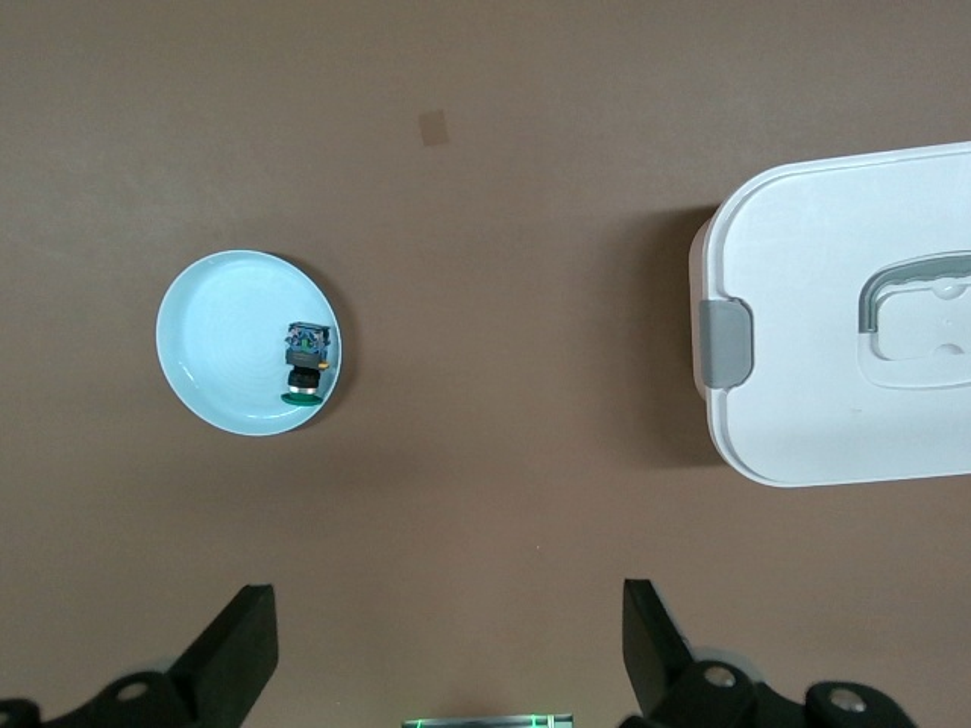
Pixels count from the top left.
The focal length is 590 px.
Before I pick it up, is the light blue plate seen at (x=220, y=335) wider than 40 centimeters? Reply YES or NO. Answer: NO
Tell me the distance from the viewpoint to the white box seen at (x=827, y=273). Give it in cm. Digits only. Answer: 40.7
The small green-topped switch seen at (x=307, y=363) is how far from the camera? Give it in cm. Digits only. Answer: 56.4
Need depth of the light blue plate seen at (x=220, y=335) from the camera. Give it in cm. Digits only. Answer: 59.2
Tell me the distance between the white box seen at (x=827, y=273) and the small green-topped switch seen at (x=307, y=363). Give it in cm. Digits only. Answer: 44.4
